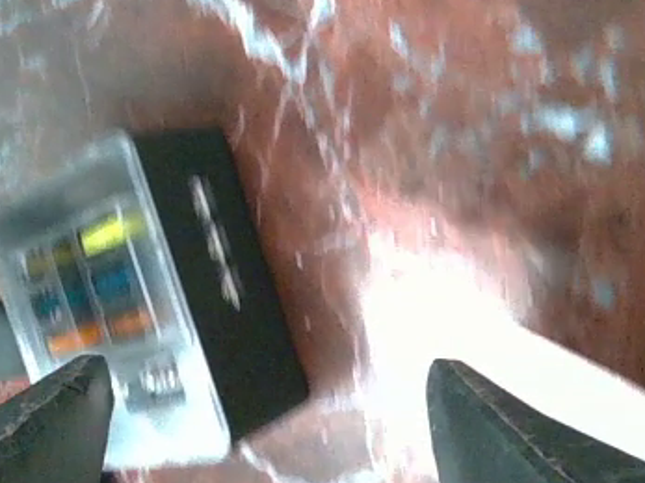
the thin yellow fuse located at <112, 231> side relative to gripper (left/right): Left.
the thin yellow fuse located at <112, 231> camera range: 19.4 centimeters.
